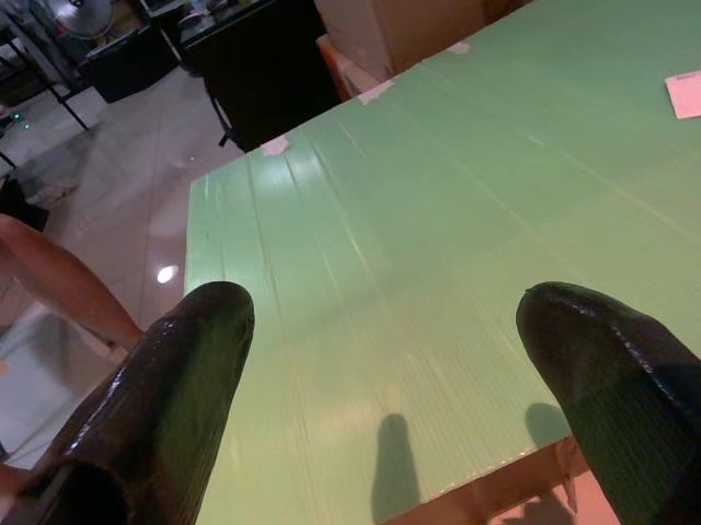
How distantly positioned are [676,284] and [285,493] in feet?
0.718

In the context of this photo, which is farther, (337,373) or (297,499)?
(337,373)

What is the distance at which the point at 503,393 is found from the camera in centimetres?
21.2

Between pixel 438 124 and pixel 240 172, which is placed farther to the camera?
pixel 240 172

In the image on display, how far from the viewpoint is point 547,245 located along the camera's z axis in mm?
268

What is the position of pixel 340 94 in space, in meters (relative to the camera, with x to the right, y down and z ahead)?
(-0.026, -0.346, 0.922)

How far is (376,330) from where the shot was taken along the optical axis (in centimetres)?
27.0

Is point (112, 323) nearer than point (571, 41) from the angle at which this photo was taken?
No

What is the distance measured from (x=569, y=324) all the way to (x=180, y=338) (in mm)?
69

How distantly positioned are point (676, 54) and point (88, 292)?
100.5 centimetres

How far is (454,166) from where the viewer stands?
0.364 m

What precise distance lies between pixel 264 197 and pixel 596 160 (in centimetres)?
29.8

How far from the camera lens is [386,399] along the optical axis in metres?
0.234

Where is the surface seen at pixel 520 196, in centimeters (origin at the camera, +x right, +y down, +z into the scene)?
(11.7, -4.5, 30.9)

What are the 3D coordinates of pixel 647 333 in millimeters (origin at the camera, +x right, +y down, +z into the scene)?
(47, 11, 70)

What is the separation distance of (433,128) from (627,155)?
176mm

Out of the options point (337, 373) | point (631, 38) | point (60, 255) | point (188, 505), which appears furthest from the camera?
point (60, 255)

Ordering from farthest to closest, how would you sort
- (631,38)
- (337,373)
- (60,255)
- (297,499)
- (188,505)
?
1. (60,255)
2. (631,38)
3. (337,373)
4. (297,499)
5. (188,505)

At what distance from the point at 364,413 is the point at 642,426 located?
0.591ft

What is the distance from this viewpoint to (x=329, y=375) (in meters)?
0.259

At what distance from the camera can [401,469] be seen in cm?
20.5

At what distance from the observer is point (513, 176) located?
12.89 inches

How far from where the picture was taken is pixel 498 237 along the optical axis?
28.8 centimetres
